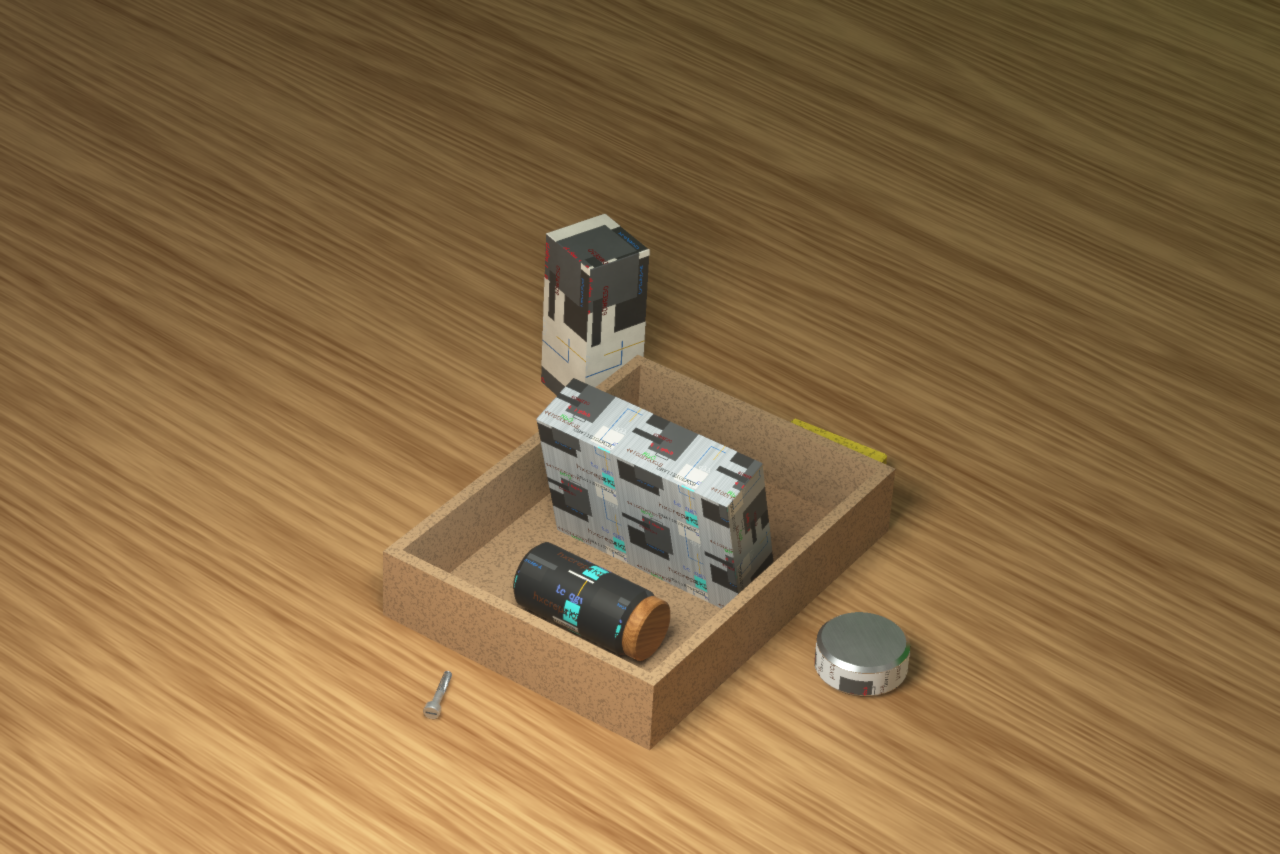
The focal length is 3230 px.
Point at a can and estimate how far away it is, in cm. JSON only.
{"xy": [862, 654], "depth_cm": 290.4}
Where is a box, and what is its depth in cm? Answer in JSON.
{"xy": [655, 494], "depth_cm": 292.9}
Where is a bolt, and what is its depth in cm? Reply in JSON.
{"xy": [434, 705], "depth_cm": 285.2}
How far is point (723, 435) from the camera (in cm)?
316.3
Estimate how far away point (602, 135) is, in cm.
367.7
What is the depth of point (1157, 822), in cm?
279.5
